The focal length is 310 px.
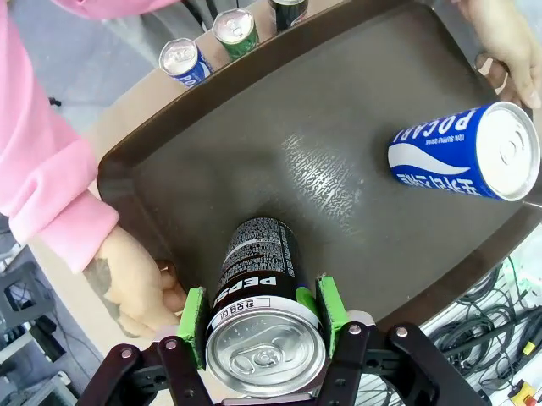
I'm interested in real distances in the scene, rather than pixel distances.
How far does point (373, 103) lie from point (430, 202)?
0.116 meters

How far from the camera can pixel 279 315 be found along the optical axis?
0.375ft

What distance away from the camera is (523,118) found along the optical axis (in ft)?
0.432

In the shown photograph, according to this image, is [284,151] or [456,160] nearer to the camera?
[456,160]

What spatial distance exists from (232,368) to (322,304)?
0.048m

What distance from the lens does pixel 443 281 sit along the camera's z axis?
28.4cm

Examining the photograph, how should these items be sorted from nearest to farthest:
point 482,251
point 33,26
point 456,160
1. point 456,160
2. point 482,251
3. point 33,26

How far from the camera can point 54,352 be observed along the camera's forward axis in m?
1.530

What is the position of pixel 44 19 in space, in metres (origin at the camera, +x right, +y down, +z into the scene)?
(-1.412, -1.170, 1.268)

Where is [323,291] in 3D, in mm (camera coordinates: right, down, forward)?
(24, 38, 133)

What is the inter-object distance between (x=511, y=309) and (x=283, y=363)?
883 millimetres

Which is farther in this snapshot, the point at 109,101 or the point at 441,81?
the point at 109,101

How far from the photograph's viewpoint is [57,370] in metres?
1.615

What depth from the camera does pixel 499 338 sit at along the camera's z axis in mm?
652

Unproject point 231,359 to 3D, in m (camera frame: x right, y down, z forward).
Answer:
(-0.016, 0.064, 0.117)

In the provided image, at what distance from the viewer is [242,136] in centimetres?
29.4

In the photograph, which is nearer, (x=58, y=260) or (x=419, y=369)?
(x=419, y=369)

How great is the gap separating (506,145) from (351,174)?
16.3 centimetres

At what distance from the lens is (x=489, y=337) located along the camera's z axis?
617mm

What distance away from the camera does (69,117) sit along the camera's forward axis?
4.423 feet

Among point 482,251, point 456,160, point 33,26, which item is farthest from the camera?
point 33,26

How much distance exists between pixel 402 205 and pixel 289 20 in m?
0.278

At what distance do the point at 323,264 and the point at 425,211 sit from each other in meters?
0.118
